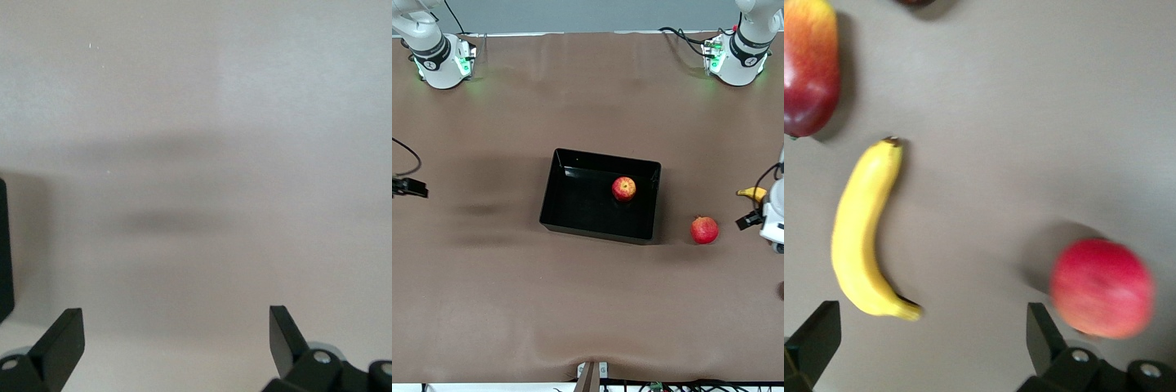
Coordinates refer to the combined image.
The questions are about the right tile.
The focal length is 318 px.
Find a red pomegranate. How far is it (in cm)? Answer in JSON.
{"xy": [1102, 287], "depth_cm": 23.2}
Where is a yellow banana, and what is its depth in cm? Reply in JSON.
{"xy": [862, 233], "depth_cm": 30.5}
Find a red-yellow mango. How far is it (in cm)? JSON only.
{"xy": [800, 66], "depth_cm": 26.1}
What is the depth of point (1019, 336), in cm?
33.0
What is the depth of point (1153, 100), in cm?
26.0
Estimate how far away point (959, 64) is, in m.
0.285
